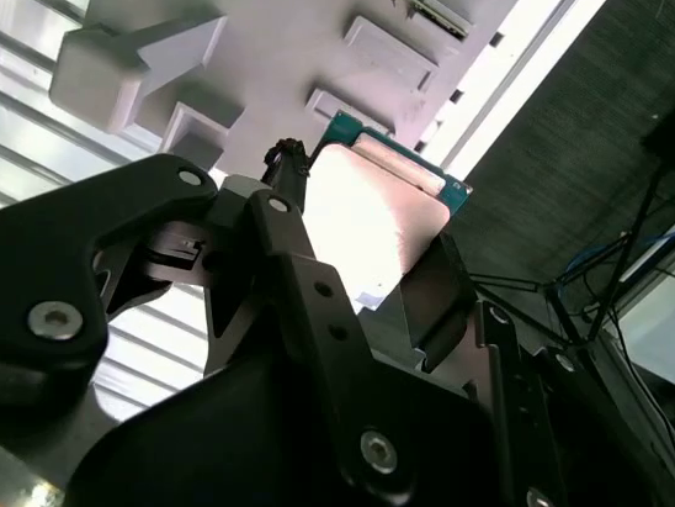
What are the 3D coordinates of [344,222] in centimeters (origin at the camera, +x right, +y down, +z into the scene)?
(0.2, -0.9, 14.5)

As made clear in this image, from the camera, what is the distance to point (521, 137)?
45.71 inches

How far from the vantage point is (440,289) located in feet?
0.457

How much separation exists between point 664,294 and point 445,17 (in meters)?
1.247

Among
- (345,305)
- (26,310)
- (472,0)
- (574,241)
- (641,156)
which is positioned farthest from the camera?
(574,241)

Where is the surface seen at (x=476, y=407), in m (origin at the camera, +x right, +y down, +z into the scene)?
(0.026, 0.029, 0.093)

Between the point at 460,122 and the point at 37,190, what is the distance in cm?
31.4

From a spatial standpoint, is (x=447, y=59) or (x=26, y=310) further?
(x=447, y=59)

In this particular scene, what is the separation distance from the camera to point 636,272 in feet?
3.584

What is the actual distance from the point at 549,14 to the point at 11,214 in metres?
0.305

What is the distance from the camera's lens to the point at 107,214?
0.085 meters

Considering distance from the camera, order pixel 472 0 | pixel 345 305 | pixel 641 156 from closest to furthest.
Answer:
1. pixel 345 305
2. pixel 472 0
3. pixel 641 156

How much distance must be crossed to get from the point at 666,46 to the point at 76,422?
1.306 meters

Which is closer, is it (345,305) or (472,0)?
(345,305)

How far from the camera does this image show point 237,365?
7.8 centimetres

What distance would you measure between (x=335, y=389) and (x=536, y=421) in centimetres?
4.1

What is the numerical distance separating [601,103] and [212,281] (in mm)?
1230

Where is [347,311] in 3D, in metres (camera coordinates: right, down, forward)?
(0.002, 0.010, 0.087)

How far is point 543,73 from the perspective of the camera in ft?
0.987

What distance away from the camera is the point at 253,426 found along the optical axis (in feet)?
0.227

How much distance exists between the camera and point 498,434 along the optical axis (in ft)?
0.268

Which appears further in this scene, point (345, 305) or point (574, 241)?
point (574, 241)

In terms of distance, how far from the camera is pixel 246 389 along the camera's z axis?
0.074 meters
